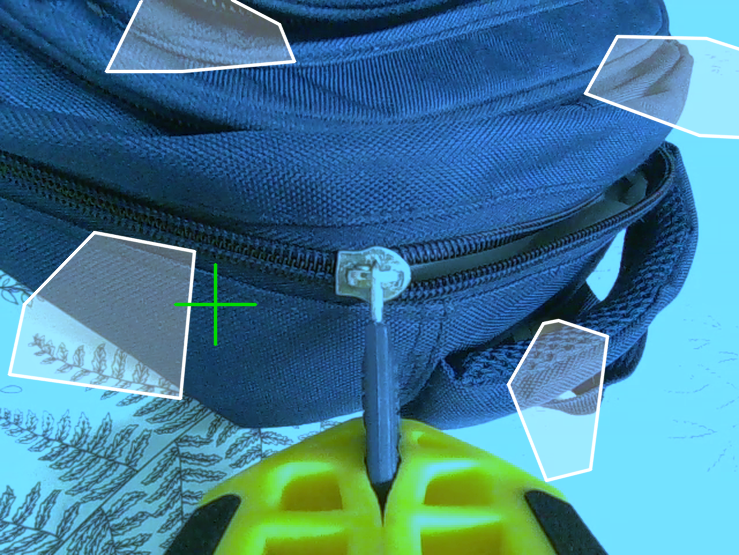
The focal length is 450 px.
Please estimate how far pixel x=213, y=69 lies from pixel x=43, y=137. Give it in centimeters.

approx. 4.0 cm

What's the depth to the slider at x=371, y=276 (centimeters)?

approx. 9.8 cm

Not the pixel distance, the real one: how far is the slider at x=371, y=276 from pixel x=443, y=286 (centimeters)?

approx. 2.2 cm

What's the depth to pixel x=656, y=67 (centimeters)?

approx. 13.7 cm

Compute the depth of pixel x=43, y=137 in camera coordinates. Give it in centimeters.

approx. 9.8 cm

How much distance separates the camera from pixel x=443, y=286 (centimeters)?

approx. 11.1 cm

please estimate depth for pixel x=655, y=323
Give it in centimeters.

approx. 19.9 cm

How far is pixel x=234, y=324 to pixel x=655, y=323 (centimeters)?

approx. 18.2 cm

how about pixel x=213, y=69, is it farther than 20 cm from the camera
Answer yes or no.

no

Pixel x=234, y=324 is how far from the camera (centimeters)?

approx. 11.6 cm

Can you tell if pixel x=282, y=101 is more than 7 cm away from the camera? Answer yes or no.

yes

